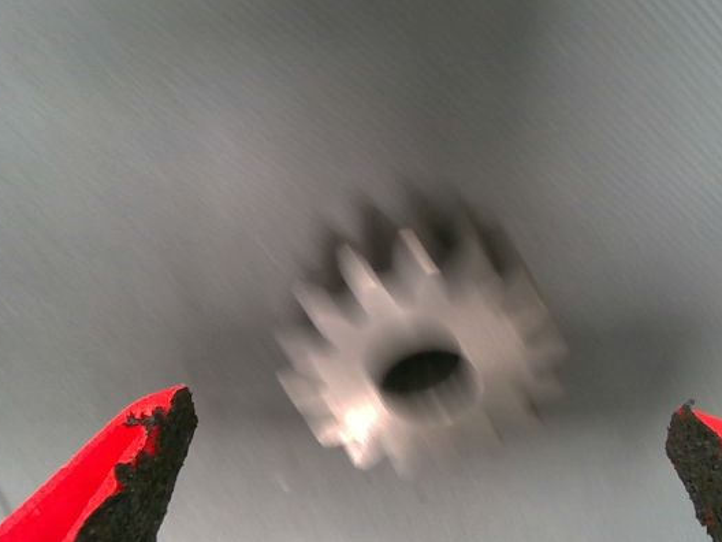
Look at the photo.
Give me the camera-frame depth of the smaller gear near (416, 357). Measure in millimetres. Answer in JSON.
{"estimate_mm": 83}
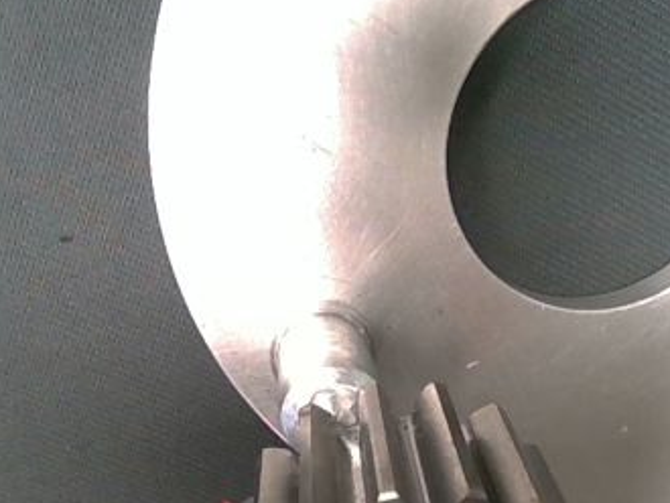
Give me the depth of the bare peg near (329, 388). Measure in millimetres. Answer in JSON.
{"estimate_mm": 98}
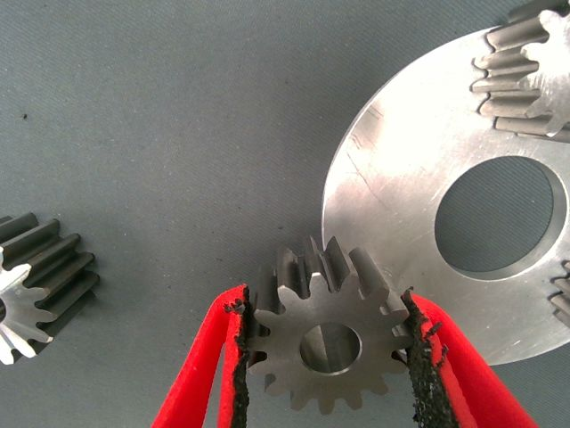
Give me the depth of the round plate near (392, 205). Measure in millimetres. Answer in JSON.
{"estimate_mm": 131}
